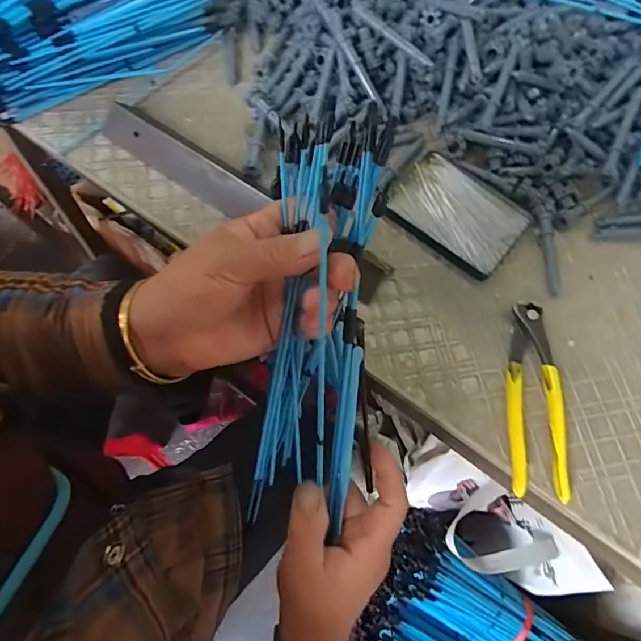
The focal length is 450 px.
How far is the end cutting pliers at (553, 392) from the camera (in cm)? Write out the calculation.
Opposite edges: (513, 305), (525, 493)
True span parallel to the image plane ≈ 15.9 cm
Span in pixels = √((525 - 513)² + (493 - 305)²) = 188 px
Depth = focal length × true span / span in pixels = 450 × 15.9 / 188 = 38.1 cm
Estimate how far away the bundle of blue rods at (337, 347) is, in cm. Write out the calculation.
Opposite edges: (370, 104), (334, 541)
True span parallel to the image plane ≈ 26.4 cm
Span in pixels = √((370 - 334)² + (541 - 104)²) = 438 px
Depth = focal length × true span / span in pixels = 450 × 26.4 / 438 = 27.1 cm
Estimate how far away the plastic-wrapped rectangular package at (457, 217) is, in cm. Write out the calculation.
Opposite edges: (401, 174), (510, 250)
True span parallel to the image plane ≈ 13.4 cm
Span in pixels = √((510 - 401)² + (250 - 174)²) = 133 px
Depth = focal length × true span / span in pixels = 450 × 13.4 / 133 = 45.3 cm
